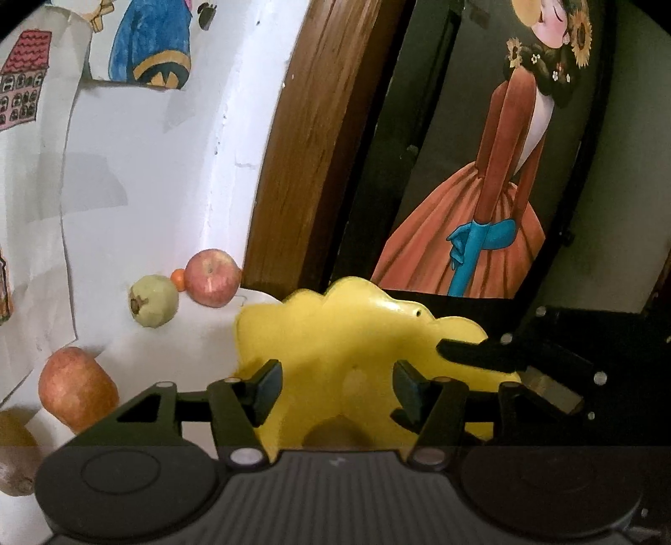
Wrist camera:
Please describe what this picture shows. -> A black gripper is positioned before a yellow scalloped object, with several fruit-like items on a white surface and a painting of a woman in the background.
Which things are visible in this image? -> A black gripper, a yellow scalloped object, several fruit-like items, a painting of a woman, drawings on paper and a brown wooden frame are visible.
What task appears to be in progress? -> Possibly handling fruit-like items.
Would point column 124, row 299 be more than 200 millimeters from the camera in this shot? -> yep
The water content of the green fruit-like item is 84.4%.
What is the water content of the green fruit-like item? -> 84.4%
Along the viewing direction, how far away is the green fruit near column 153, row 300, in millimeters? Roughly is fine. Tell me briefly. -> Roughly 269 millimeters from the viewpoint.
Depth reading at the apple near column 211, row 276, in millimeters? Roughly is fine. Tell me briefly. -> About 323 millimeters from the camera.
